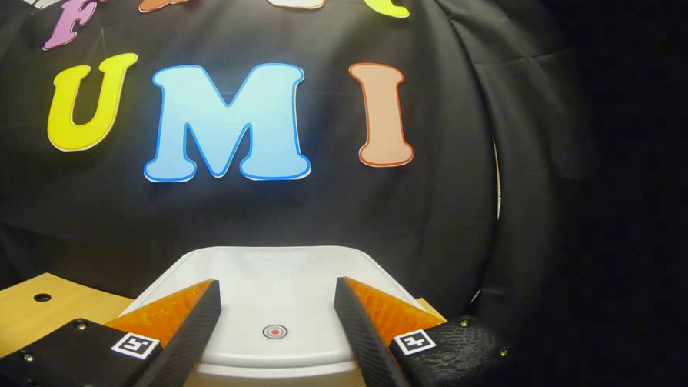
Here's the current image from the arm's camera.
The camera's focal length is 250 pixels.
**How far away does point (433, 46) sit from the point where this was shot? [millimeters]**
Approx. 644 mm

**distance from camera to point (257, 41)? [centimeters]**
Approx. 45.4 cm

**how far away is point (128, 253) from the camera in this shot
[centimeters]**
Approx. 37.4 cm

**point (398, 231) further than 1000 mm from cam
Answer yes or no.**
No

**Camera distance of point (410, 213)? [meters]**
Approx. 0.627 m

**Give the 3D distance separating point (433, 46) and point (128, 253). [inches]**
Approx. 43.3 in

